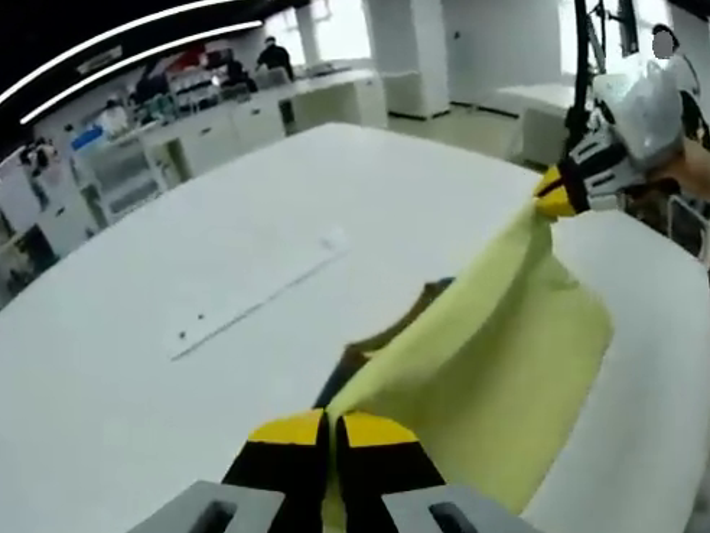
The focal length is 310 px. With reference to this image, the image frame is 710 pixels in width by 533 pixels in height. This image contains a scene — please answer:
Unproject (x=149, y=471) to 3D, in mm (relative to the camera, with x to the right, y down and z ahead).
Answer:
(-191, 193, 191)

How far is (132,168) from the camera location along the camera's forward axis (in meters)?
1.581

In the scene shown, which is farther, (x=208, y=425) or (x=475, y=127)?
(x=475, y=127)

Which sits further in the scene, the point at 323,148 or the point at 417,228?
the point at 323,148

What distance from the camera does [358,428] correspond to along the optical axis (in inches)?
3.68

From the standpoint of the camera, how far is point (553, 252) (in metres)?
0.373

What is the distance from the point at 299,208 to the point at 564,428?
502 millimetres

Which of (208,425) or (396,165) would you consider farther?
(396,165)

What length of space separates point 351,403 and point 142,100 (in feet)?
20.646

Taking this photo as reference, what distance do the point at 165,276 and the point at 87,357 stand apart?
189 mm

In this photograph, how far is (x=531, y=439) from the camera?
0.188 meters

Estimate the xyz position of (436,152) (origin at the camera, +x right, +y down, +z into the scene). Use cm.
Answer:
(19.7, -27.2, 68.0)

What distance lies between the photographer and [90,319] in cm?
36.7

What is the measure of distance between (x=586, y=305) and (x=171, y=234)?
0.697 m

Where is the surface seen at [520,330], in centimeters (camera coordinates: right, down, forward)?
(15.5, 5.6, 25.2)

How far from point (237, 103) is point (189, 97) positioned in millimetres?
3118

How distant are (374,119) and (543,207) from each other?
292.9cm

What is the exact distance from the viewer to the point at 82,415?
0.756 feet

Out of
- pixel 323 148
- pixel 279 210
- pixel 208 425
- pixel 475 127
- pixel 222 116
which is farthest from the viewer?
pixel 475 127

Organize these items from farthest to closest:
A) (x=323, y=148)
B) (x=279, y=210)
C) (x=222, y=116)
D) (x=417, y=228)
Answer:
(x=222, y=116), (x=323, y=148), (x=279, y=210), (x=417, y=228)

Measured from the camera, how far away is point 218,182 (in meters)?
0.713

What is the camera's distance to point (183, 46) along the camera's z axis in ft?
13.272

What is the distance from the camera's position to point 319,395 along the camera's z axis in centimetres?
25.4
